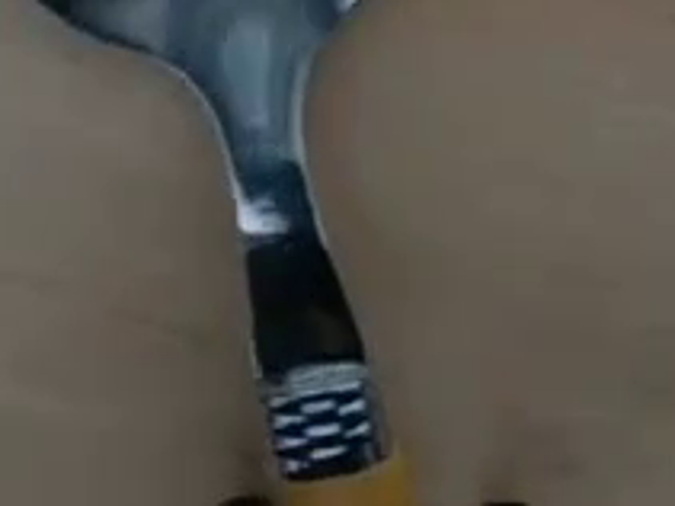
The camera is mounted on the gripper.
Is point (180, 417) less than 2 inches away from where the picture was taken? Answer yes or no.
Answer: no
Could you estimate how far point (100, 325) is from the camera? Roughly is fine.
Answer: 4 inches
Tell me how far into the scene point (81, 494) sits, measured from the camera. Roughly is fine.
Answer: 4 inches
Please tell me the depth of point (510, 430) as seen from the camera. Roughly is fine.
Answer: 4 inches
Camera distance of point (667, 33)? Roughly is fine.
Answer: 4 inches
